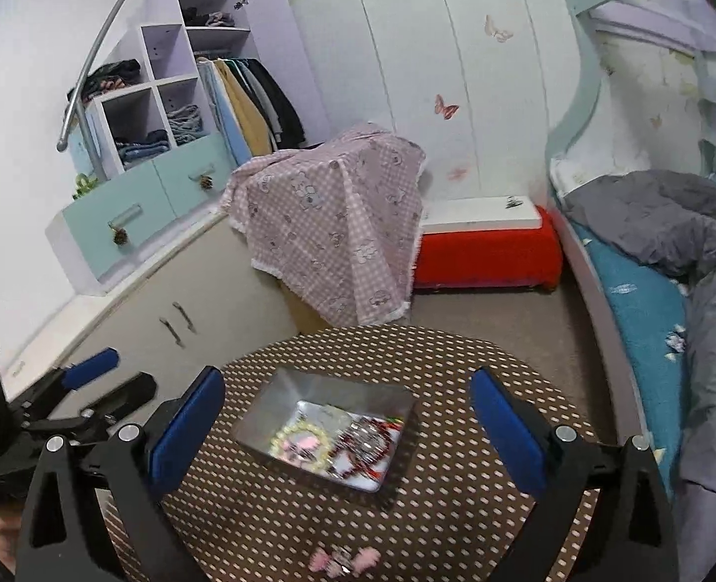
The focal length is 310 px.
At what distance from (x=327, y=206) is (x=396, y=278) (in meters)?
0.38

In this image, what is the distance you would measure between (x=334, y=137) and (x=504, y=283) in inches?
44.13

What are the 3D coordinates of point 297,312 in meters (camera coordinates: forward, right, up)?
(1.348, -0.268, -0.095)

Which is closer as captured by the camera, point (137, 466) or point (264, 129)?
point (137, 466)

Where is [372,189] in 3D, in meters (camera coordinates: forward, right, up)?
(1.014, 0.053, 0.346)

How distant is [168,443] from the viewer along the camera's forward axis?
64 mm

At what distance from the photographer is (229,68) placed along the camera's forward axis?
98.6cm

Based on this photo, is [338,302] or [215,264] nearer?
[215,264]

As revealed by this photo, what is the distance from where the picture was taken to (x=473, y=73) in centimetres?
110.0

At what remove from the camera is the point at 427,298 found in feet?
5.02

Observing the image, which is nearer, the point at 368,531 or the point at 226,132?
the point at 368,531

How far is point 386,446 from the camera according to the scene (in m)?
0.26

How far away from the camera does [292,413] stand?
1.036 feet

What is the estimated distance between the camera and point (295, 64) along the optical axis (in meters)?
1.22

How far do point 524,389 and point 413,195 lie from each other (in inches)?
45.84

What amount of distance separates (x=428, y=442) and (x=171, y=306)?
837 millimetres

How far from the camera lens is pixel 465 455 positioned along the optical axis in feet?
0.78
